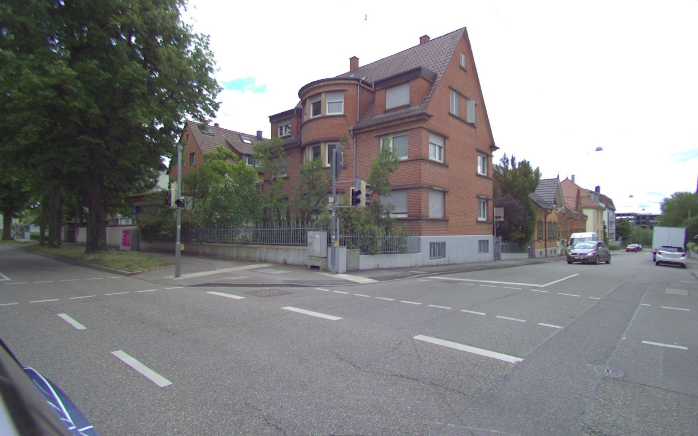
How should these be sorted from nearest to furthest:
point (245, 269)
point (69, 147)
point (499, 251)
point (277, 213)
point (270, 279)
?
point (270, 279) < point (245, 269) < point (277, 213) < point (69, 147) < point (499, 251)

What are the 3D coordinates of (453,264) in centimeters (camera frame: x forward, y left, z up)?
(1974, -595, -253)

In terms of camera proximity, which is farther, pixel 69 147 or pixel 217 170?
pixel 217 170

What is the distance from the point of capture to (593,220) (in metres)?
60.3

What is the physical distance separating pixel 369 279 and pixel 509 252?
18311 millimetres

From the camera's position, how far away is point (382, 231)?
50.7 feet

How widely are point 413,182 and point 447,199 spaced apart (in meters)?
2.85

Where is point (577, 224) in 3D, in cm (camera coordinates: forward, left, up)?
(4706, -3031, -96)

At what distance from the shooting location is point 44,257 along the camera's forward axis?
23.3m

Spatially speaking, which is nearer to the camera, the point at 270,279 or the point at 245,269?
the point at 270,279

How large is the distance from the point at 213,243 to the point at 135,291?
924cm

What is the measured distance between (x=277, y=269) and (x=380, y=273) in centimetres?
403

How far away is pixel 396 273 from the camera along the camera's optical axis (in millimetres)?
14237

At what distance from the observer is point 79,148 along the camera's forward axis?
1694 centimetres

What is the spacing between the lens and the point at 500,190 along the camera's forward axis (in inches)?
1377

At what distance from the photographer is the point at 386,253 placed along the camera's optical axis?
1581cm

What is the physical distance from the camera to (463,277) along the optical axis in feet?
47.7

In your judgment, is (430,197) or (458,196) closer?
(430,197)

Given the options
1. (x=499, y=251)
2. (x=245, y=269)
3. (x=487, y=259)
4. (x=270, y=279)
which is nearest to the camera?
(x=270, y=279)

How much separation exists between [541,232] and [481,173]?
15.3m

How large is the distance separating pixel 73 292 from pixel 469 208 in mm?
19235

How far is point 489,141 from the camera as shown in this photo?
2432cm

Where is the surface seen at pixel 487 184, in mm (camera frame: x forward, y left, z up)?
(23908, -9476, 2062)
